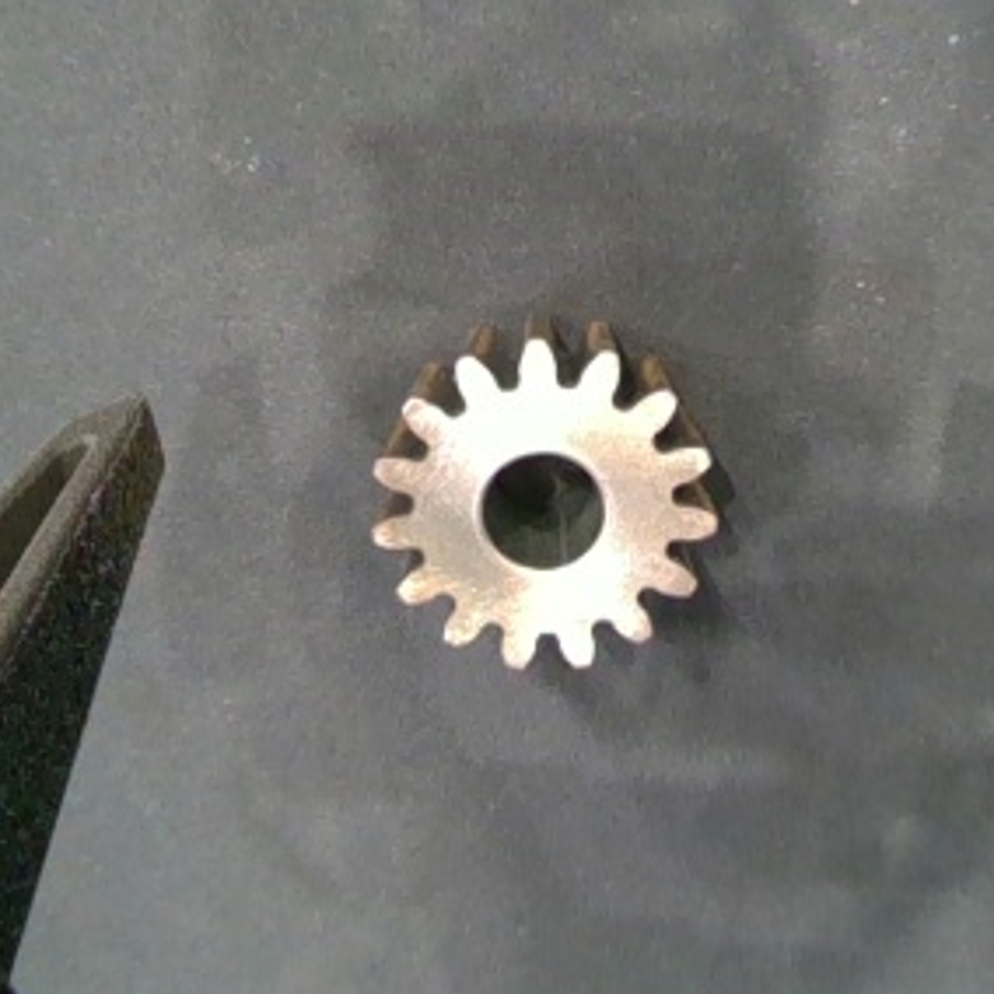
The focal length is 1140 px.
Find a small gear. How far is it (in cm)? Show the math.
Pixel: (547, 505)
Edges: (393, 493), (705, 493)
Span in pixels = 705 - 393 = 312 px
True span ~ 3.9 cm
Distance from the camera = focal length * true span / span in pixels = 1140 * 3.9 / 312 = 14.2 cm
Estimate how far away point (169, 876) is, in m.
0.19
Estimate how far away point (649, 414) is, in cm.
13.5
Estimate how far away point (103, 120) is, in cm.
15.1
